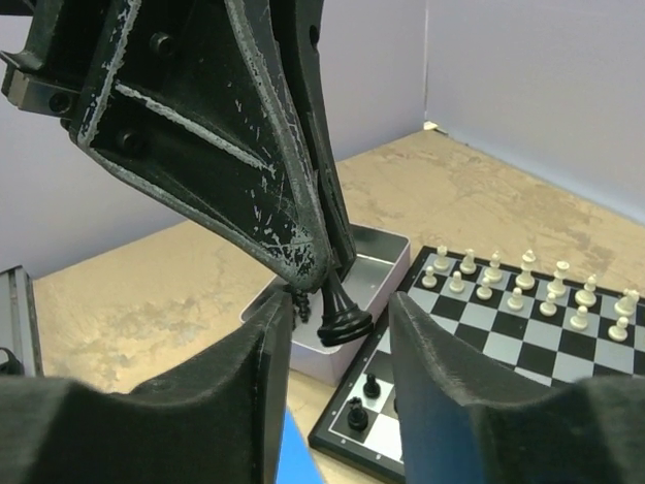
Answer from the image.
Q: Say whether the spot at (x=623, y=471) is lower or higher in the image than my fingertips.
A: lower
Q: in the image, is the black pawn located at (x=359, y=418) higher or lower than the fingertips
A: lower
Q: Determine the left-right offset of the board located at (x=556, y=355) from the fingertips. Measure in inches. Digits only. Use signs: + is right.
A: 7.9
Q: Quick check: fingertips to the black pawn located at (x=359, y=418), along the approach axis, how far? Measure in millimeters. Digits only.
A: 47
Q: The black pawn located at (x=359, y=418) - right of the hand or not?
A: yes
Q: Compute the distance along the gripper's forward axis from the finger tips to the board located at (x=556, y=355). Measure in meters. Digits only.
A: 0.105
